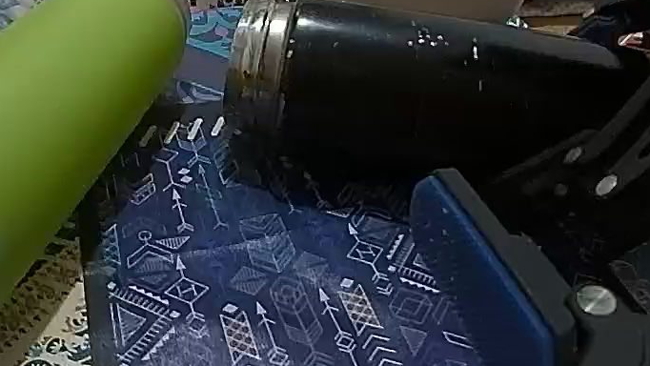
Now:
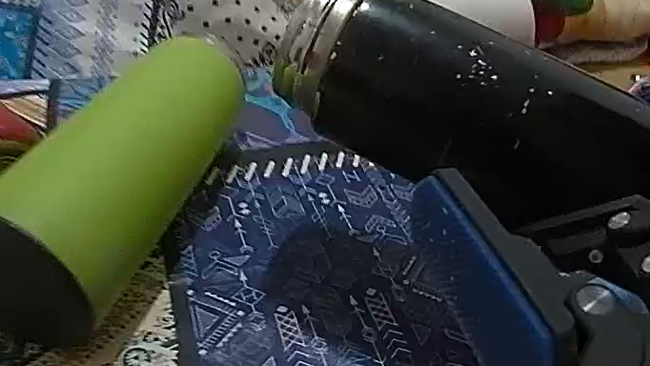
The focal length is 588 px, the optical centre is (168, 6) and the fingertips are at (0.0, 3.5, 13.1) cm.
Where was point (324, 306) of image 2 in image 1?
[285, 304]
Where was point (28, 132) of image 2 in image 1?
out of view
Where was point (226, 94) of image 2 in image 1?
[159, 34]
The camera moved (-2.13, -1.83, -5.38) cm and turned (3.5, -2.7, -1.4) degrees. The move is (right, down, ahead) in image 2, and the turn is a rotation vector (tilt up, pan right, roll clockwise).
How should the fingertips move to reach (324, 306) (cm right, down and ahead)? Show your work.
Same point in image 1: (285, 304)
Lens distortion: too large to triangulate
Depth by eye ≈ 20.8 cm
Right of the camera ≈ 6.3 cm
Down from the camera ≈ 12.1 cm
From the fingertips = (right, down, depth) − fingertips = (6.3, 12.1, 20.8) − (0.0, 3.5, 13.1) = (6.3, 8.6, 7.7) cm
Between the fingers? no
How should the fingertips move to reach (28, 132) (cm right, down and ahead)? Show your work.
Same point in image 1: out of view, so can't triangulate
Depth by eye ≈ 24.6 cm
Right of the camera ≈ -6.1 cm
Down from the camera ≈ 5.5 cm
From the fingertips = (right, down, depth) − fingertips = (-6.1, 5.5, 24.6) − (0.0, 3.5, 13.1) = (-6.1, 2.0, 11.5) cm
Between the fingers? no
